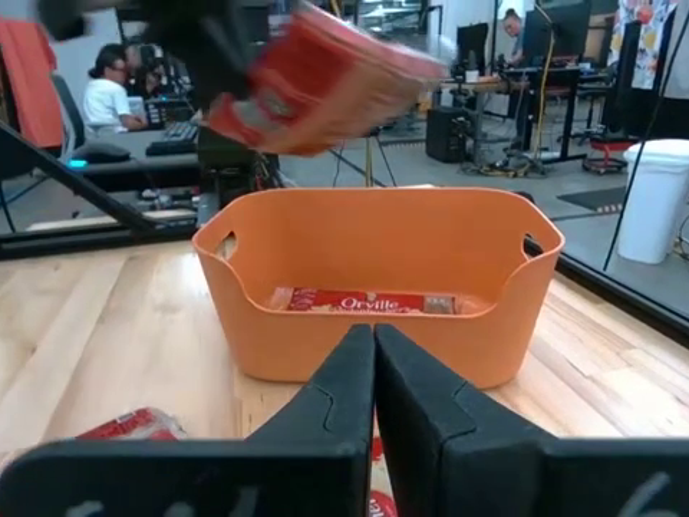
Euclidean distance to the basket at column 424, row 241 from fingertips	383 mm.
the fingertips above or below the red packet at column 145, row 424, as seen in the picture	Above.
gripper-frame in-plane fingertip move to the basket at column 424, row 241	82 mm right / 95 mm down.
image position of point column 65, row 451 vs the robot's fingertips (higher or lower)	Lower.
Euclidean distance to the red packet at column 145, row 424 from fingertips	274 mm.
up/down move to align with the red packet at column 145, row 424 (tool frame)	165 mm down.
